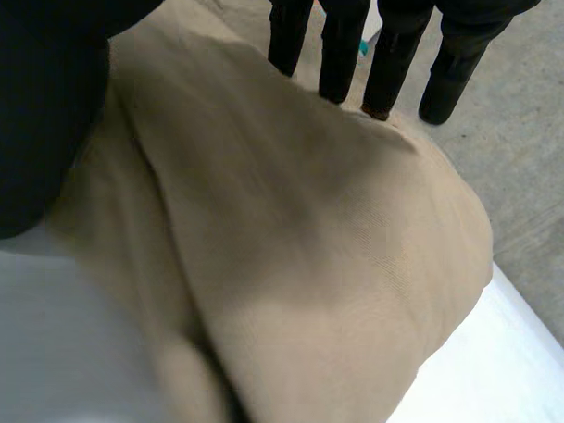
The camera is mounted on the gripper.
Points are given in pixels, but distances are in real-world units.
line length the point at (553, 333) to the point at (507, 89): 42.5 cm
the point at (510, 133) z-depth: 64.5 cm
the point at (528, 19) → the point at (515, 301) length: 51.9 cm
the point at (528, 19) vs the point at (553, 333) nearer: The point at (553, 333)
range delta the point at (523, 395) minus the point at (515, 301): -23.9 cm
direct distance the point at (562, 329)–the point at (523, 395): 38.4 cm
